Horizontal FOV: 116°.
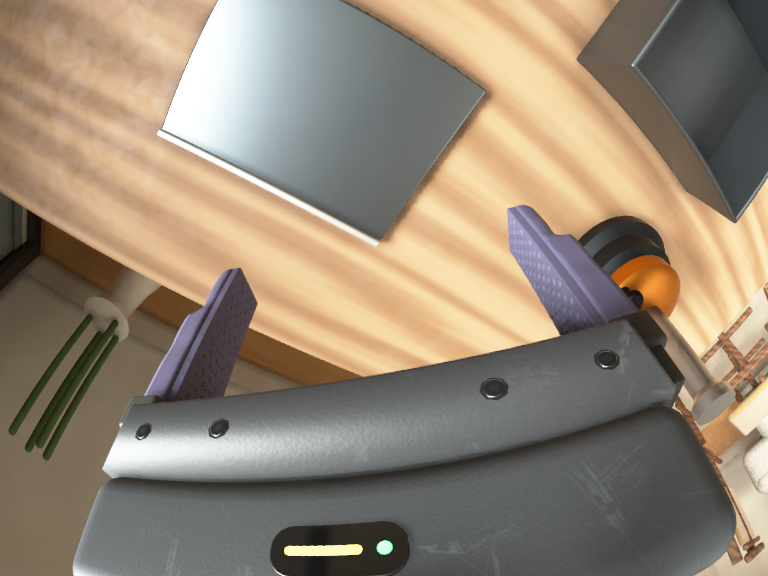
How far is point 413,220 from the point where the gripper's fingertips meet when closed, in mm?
219

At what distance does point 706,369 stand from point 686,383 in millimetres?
23

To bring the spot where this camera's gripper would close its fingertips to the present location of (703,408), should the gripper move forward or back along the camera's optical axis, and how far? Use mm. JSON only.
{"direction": "forward", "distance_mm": 69}

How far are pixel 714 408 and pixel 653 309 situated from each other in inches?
4.93

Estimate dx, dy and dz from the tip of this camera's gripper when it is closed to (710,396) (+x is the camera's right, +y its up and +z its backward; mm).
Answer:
(270, -101, -66)

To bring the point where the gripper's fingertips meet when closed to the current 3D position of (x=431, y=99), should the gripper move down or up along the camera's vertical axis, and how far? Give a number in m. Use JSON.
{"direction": "up", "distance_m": 0.145}

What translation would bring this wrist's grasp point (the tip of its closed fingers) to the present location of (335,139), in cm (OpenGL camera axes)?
(-3.7, 11.5, -15.3)

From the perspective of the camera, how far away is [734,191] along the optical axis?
0.271 m

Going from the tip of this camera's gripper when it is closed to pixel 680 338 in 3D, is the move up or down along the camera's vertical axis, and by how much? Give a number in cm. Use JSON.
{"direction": "down", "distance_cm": 6.0}

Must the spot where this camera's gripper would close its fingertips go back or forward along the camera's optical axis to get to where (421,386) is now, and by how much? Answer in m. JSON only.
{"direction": "back", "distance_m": 0.089}

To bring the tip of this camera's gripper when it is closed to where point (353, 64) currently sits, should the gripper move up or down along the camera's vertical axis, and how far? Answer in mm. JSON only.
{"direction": "up", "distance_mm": 168}

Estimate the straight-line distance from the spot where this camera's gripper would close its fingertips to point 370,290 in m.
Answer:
0.256

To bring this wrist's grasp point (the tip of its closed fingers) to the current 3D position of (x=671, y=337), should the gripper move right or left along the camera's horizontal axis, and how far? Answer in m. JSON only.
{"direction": "right", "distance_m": 0.276}

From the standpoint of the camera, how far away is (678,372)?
62 millimetres

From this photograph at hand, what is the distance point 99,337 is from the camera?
841 millimetres

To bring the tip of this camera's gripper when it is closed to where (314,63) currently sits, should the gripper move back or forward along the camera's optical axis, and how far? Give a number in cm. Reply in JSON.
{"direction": "forward", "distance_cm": 11.5}

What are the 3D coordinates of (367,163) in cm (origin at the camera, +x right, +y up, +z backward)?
(-1.4, 10.9, -31.9)

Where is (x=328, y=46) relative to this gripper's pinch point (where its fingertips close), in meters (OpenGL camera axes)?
(-0.040, 0.182, -0.108)

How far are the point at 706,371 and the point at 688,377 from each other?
18mm

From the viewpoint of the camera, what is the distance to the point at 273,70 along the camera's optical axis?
26.8 cm
